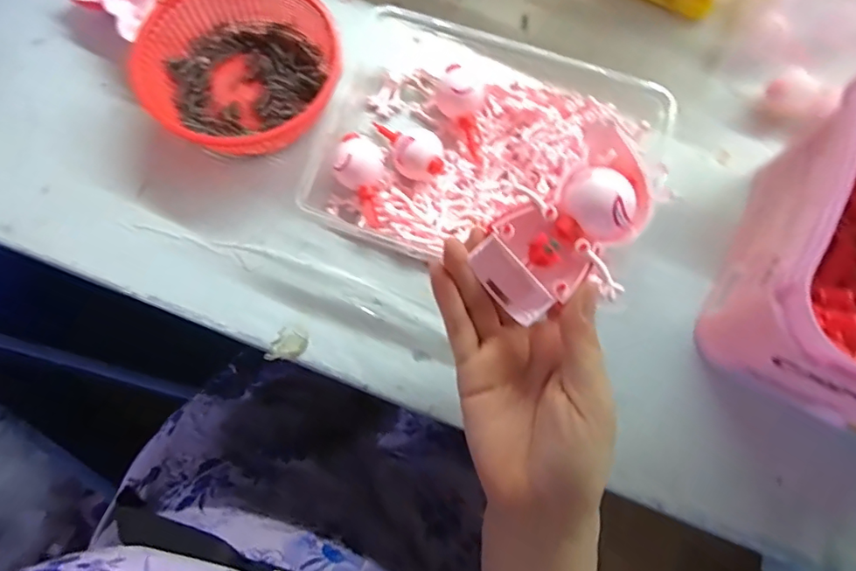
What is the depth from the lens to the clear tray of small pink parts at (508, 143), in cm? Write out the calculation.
Edges: (339, 102), (660, 197)
Real size parallel to the image plane ≈ 23.8 cm
Size in the image = √((660 - 339)² + (197 - 102)²) = 335 px
Focal length ≈ 520 px
Distance = focal length · real size / size in the image = 520 · 23.8 / 335 = 36.9 cm
